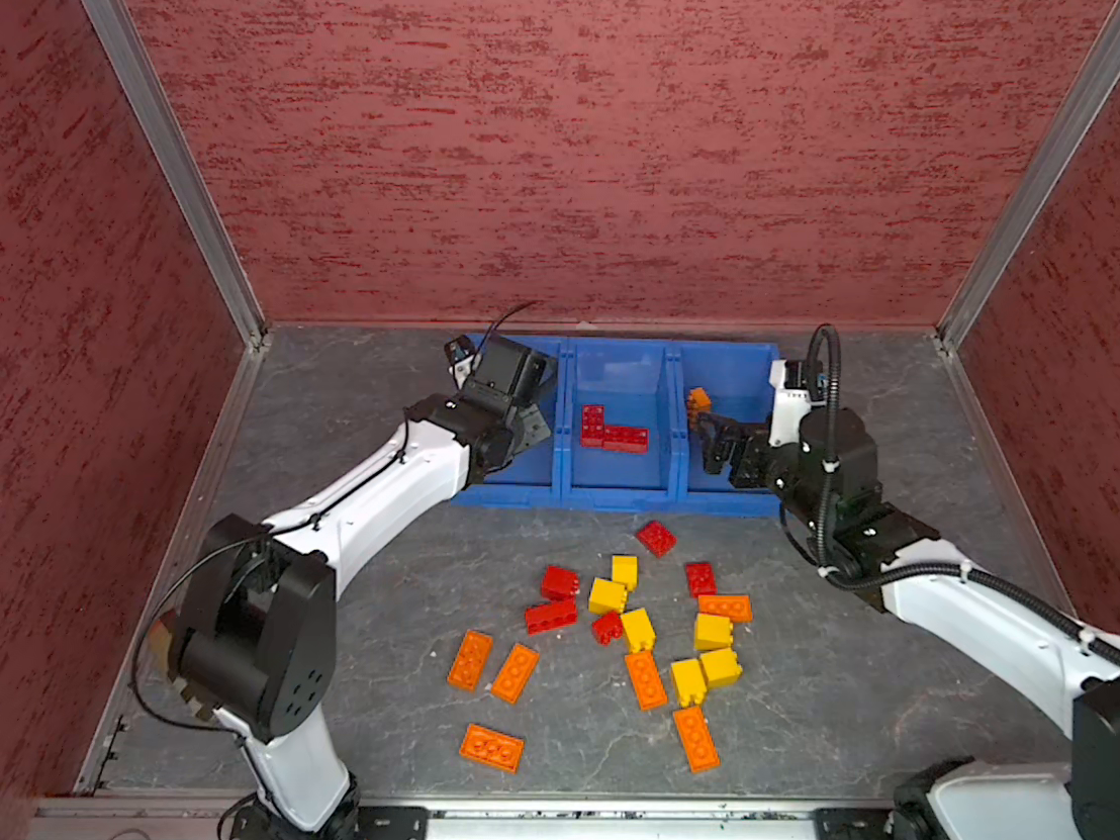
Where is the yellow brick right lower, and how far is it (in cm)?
(721, 667), 85.6 cm
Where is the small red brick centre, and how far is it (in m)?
(610, 627), 0.888 m
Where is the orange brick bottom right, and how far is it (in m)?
(702, 751), 0.817 m
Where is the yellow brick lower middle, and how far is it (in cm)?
(687, 675), 85.1 cm
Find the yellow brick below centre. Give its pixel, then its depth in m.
(641, 634), 0.886 m
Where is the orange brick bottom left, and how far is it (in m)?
(478, 743), 0.819 m
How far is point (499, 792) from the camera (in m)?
0.800
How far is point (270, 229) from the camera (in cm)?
112.6
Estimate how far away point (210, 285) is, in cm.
116.1
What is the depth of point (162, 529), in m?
1.027
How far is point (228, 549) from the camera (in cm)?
46.0
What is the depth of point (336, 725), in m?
0.843
